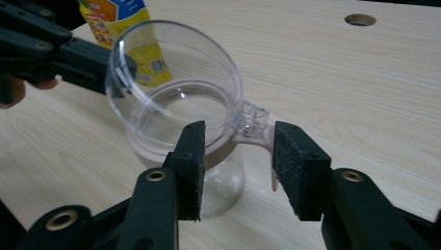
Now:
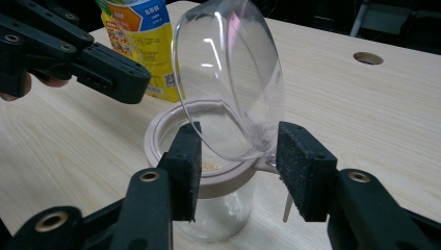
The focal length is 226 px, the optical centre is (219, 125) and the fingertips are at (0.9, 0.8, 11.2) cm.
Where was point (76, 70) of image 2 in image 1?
[56, 68]
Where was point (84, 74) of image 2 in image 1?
[66, 72]
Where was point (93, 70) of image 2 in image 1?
[74, 66]
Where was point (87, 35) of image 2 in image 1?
[65, 31]
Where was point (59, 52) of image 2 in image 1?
[35, 51]
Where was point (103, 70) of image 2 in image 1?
[85, 65]
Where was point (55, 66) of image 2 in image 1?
[34, 66]
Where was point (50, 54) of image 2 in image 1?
[25, 55]
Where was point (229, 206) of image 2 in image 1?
[222, 182]
